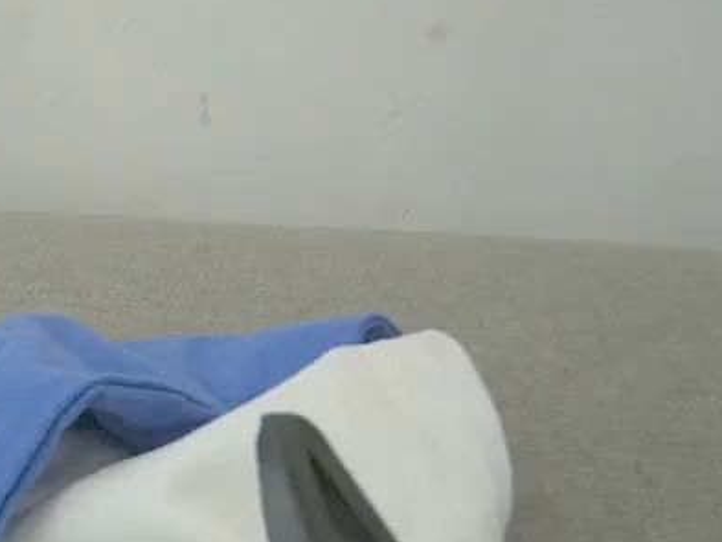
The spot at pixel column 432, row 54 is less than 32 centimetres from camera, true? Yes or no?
no
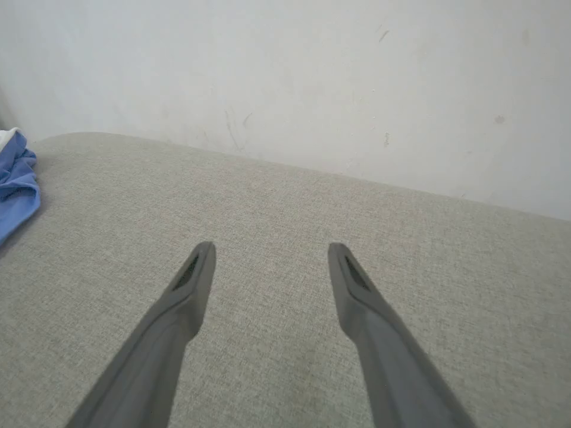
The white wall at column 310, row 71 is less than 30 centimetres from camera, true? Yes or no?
no
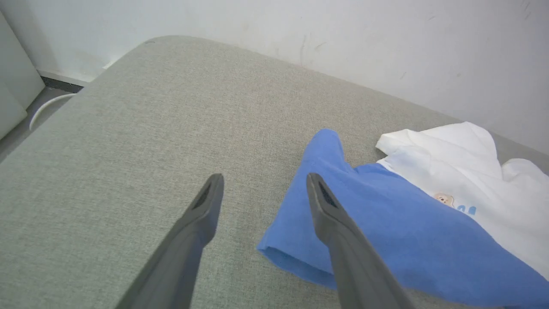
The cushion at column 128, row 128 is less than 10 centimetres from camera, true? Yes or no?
no
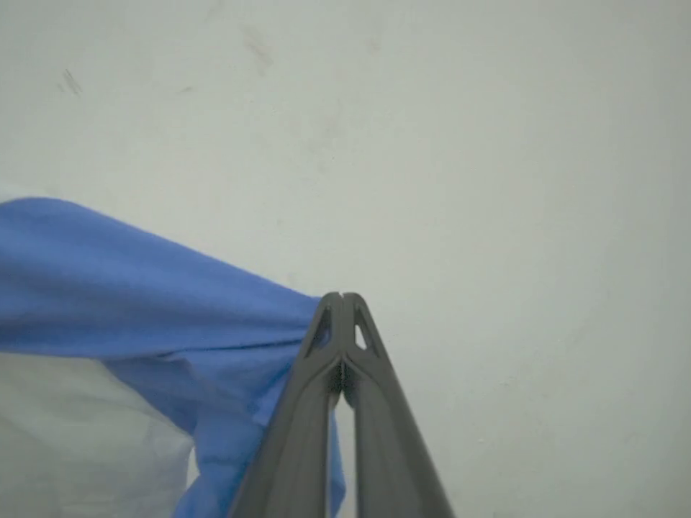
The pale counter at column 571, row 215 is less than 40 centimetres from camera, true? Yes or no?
yes
